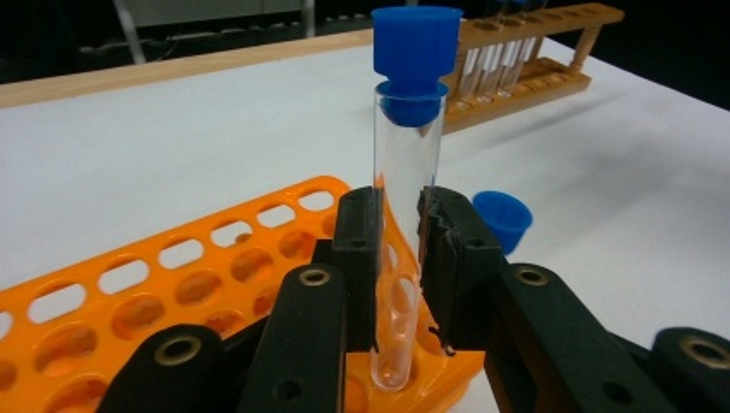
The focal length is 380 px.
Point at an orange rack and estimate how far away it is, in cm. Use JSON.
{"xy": [198, 274], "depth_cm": 15.4}
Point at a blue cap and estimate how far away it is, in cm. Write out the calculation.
Location: (505, 214)
Endpoints: (490, 191), (521, 239)
Size in the image = √((521 - 490)² + (239 - 191)²) = 57 px
Actual size ≈ 1.5 cm
Depth = focal length · actual size / size in the image = 380 · 1.5 / 57 = 10.0 cm
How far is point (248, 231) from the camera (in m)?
0.184
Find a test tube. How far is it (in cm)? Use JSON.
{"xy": [417, 30], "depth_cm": 5.6}
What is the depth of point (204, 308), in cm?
14.2
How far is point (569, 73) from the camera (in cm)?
43.3
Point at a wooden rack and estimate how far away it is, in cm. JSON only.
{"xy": [551, 81], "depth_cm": 41.3}
